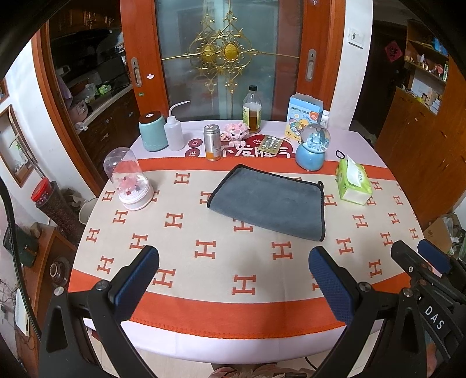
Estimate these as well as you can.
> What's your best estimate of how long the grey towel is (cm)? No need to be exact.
About 30 centimetres
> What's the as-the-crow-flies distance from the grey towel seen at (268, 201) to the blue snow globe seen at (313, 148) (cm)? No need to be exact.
About 24 centimetres
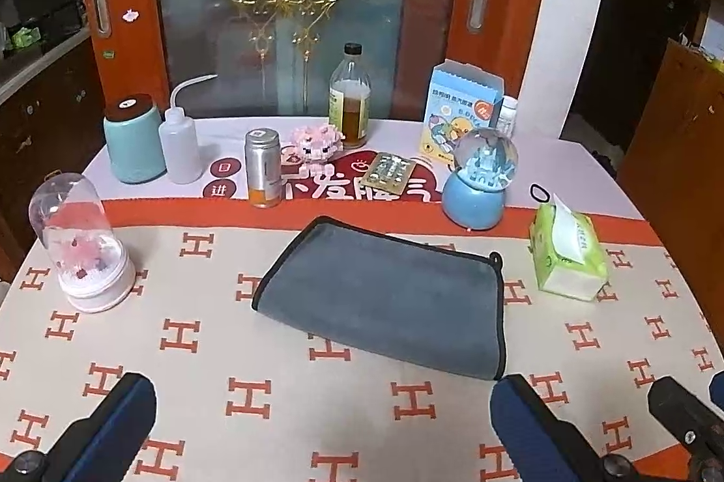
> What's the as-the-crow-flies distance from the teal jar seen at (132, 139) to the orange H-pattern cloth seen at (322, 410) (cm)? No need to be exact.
About 51 centimetres
